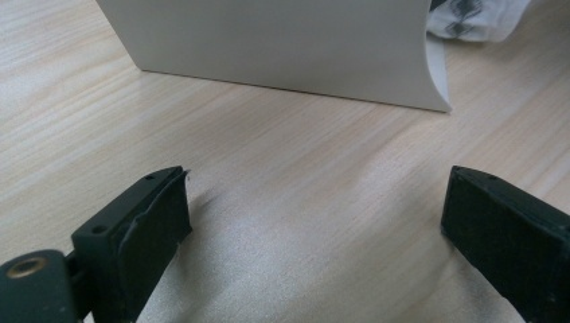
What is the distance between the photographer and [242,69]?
0.408 ft

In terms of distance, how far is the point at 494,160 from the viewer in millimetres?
115

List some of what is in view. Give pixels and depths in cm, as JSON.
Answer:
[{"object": "rack panel", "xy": [269, 41], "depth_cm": 10.7}]

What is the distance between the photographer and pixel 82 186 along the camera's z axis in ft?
0.358

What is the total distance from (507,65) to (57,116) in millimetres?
208

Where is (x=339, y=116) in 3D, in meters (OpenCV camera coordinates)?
(0.023, -0.019, 0.125)

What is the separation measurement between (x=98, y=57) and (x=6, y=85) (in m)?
0.041

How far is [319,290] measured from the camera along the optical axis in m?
0.093

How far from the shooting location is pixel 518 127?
123 mm

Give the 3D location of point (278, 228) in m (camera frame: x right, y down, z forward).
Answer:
(-0.002, 0.023, 0.102)

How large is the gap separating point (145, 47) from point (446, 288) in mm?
146

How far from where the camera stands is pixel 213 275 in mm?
95

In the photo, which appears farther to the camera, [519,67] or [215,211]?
[519,67]

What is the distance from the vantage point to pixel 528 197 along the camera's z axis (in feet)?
0.224

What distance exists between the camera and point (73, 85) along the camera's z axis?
13.3 cm

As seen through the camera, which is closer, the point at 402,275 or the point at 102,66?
the point at 402,275

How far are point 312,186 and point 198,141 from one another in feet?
0.163
